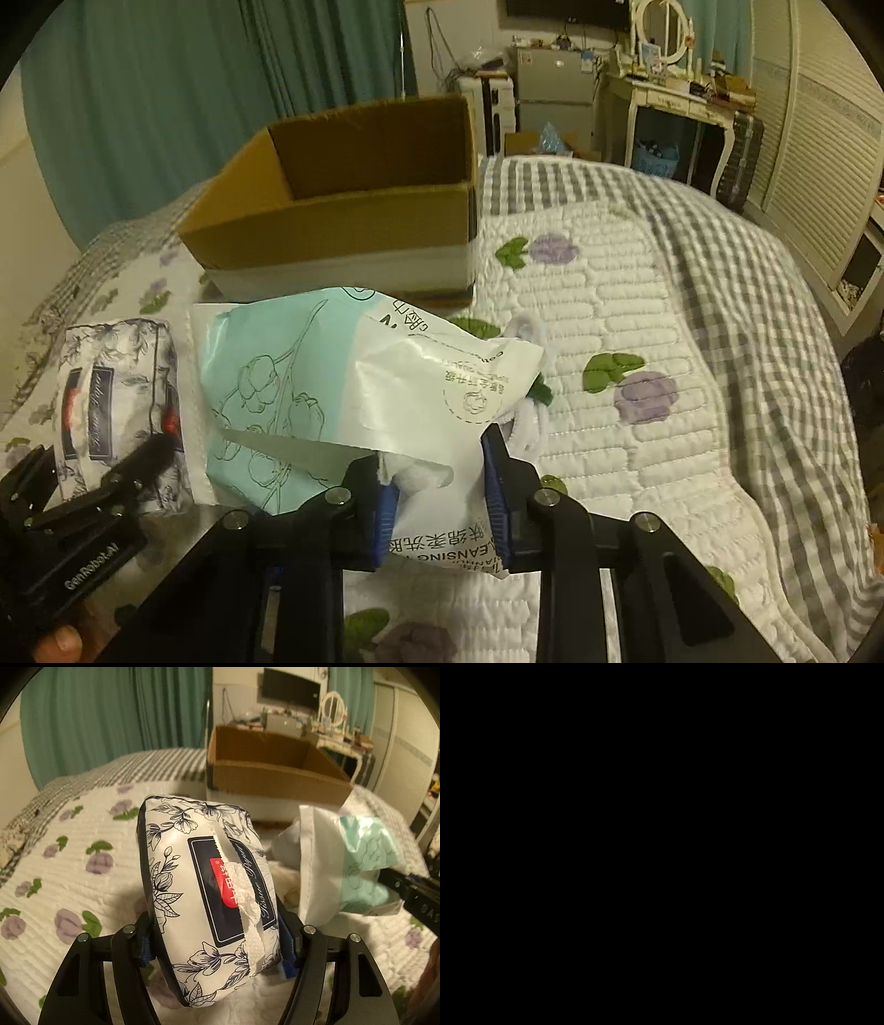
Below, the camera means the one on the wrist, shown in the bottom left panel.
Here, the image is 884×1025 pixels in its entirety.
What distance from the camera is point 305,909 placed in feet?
0.394

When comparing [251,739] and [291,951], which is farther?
[251,739]

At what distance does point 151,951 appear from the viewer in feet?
0.230

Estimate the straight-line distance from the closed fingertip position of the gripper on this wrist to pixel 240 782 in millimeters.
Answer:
139

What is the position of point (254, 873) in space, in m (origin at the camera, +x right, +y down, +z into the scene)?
(0.019, 0.012, 0.090)

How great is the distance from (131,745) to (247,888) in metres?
2.021

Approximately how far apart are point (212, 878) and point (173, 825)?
0.106 ft

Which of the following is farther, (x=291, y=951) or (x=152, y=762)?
(x=152, y=762)

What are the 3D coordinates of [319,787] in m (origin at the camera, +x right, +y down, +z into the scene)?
(0.140, -0.089, 0.194)

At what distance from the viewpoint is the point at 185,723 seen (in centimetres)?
156.3

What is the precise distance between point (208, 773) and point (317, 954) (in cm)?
19.9

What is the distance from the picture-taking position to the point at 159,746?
174.7cm

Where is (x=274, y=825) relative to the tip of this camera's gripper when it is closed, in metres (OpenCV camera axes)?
(0.090, -0.076, 0.130)

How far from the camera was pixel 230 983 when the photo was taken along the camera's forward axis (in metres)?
0.064

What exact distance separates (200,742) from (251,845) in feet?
7.030

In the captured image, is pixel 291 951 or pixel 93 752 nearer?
pixel 291 951

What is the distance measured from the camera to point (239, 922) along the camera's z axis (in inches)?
2.94

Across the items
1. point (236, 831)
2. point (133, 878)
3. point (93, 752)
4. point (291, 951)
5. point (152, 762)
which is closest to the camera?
point (291, 951)

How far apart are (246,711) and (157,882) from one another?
2.126m

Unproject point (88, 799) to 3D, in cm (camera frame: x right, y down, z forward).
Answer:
(-30.8, -12.4, 29.7)

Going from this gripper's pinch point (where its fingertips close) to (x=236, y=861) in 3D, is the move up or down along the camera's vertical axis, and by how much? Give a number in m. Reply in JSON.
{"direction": "up", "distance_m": 0.030}

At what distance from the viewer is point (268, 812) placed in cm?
23.4

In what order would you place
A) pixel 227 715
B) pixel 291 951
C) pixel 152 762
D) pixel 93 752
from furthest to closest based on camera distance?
pixel 227 715 → pixel 93 752 → pixel 152 762 → pixel 291 951

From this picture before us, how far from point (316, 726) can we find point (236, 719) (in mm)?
928

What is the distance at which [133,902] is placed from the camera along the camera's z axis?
0.177m

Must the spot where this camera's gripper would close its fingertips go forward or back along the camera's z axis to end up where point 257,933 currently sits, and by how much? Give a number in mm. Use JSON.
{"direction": "back", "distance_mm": 55}

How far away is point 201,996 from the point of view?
5.7 cm
